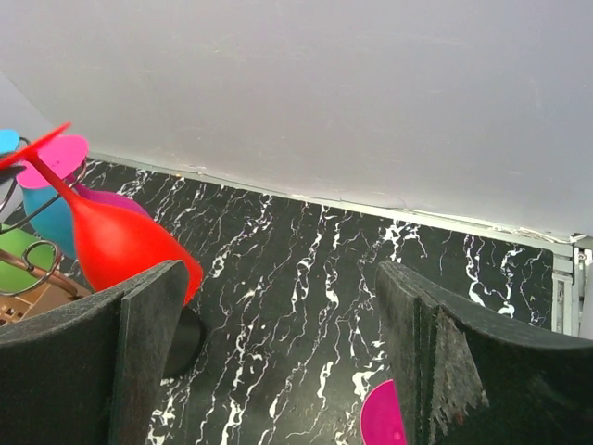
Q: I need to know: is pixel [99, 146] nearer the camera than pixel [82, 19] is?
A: Nope
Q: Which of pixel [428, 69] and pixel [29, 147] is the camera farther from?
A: pixel [428, 69]
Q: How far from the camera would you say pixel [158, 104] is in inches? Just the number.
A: 27.6
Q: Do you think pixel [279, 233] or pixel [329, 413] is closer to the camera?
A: pixel [329, 413]
